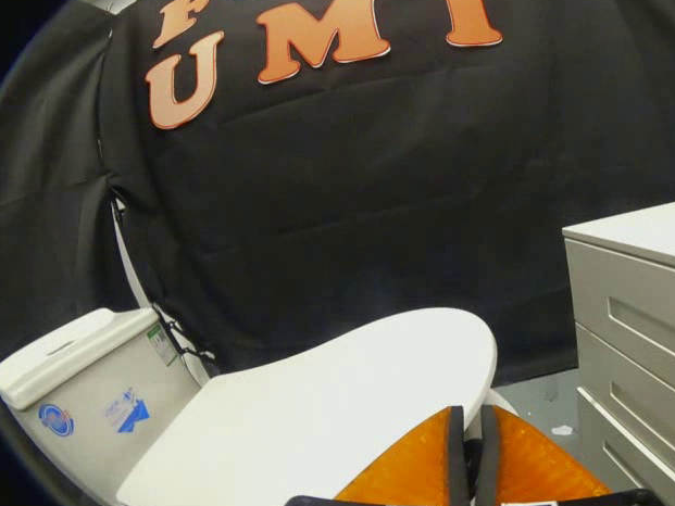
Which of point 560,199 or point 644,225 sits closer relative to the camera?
point 644,225

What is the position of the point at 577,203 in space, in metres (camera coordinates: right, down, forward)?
(0.677, -0.174, 0.827)

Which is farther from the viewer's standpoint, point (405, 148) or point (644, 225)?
point (405, 148)

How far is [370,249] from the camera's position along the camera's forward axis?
103.5 cm

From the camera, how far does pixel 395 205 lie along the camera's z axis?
97.1 centimetres

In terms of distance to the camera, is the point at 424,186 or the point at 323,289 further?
the point at 323,289

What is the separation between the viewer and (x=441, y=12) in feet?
2.51

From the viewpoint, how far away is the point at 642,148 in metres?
0.70

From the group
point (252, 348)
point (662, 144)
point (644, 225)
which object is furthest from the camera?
point (252, 348)

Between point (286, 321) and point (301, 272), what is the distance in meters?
0.24

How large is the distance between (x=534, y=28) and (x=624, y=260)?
3.121 ft

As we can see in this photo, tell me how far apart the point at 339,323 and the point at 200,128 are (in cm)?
88.5

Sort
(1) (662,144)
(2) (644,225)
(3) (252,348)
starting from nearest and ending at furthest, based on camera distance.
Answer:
(2) (644,225)
(1) (662,144)
(3) (252,348)

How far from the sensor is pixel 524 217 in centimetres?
88.8

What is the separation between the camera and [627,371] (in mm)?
255

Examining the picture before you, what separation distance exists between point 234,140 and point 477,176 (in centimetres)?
75.6

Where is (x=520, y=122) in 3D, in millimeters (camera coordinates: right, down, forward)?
(470, -427, 806)

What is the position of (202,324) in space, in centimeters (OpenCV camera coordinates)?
(-59.6, 32.1, 137.0)

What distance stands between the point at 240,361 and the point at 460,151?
123.1 centimetres

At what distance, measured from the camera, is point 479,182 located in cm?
89.0

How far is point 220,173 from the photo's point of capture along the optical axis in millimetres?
1073

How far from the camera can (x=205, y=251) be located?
1191mm

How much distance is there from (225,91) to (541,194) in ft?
3.48
